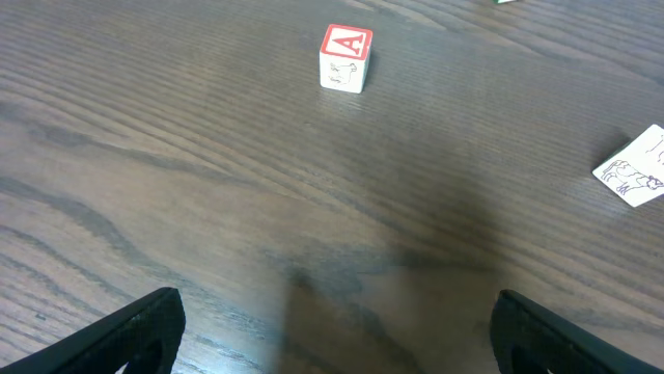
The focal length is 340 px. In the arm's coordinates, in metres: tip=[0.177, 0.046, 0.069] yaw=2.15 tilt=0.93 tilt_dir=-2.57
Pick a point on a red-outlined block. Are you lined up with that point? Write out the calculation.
Red-outlined block: pixel (347, 42)
Where the gripper would land, going straight down: (328, 331)
Gap right in the picture ~ 0.008 m
Gap up in the picture ~ 0.173 m
Picture right, in the arm's axes = (cos(yaw), sin(yaw)) = (cos(2.15), sin(2.15)) = (-0.547, 0.837)
Picture up, in the arm's axes = (-sin(yaw), cos(yaw)) = (-0.837, -0.547)
Move = gap right * picture right + gap up * picture up = 0.008 * (-0.547, 0.837) + 0.173 * (-0.837, -0.547) = (-0.149, -0.088) m
Target = tip + move = (0.177, 0.046) + (-0.149, -0.088) = (0.028, -0.042) m
Distance to move = sqrt((-0.149)**2 + (-0.088)**2) = 0.173 m
Lined up (within 0.02 m)? 0.173 >= 0.02, so no
